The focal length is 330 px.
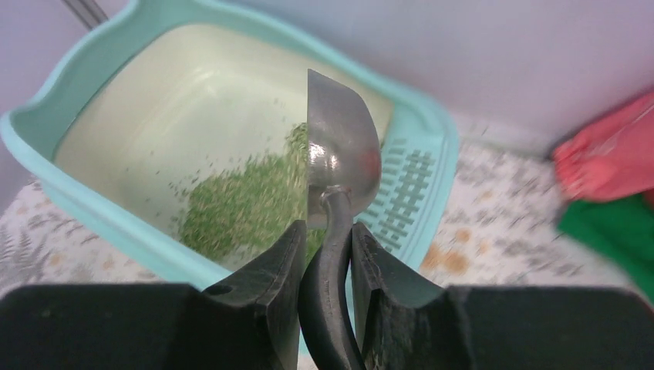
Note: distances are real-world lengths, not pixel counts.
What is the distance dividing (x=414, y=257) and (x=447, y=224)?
5.34 inches

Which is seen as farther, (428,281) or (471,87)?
(471,87)

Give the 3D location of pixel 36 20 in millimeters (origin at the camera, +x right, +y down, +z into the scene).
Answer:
(-441, -253, 497)

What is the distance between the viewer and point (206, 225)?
45.5 centimetres

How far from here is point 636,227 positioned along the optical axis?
1.290ft

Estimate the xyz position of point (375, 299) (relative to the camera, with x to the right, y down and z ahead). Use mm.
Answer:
(10, 24, 71)

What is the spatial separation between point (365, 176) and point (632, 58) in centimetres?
34.9

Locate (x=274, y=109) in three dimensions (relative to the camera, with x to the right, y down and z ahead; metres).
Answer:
(-0.089, -0.125, 0.528)

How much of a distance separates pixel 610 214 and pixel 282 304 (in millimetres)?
478

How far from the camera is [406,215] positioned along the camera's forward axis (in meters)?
0.34

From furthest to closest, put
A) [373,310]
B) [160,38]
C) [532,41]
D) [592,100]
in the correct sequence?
[160,38]
[592,100]
[532,41]
[373,310]

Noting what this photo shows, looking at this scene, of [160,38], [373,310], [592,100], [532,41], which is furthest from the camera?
[160,38]

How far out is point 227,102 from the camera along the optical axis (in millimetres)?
541

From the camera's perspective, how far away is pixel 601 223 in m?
0.40

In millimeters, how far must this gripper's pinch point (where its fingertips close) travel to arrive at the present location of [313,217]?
11

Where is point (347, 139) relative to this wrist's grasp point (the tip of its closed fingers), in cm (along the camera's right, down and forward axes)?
(0.9, -4.3, 2.0)

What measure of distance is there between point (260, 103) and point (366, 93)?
0.20m

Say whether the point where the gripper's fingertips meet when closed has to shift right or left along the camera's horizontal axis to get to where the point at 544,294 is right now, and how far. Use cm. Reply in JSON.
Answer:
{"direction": "right", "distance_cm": 2.2}

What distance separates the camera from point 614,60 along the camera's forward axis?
1.108 feet

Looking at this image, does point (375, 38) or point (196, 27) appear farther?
point (196, 27)

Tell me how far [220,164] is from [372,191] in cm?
36.9

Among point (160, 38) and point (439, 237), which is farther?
point (160, 38)

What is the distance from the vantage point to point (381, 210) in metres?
0.35

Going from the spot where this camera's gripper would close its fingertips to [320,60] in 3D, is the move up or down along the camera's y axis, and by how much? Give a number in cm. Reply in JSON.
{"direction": "up", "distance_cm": 17.9}

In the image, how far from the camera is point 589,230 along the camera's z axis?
405 mm

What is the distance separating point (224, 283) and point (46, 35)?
2.148ft

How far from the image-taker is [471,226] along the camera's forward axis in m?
0.44
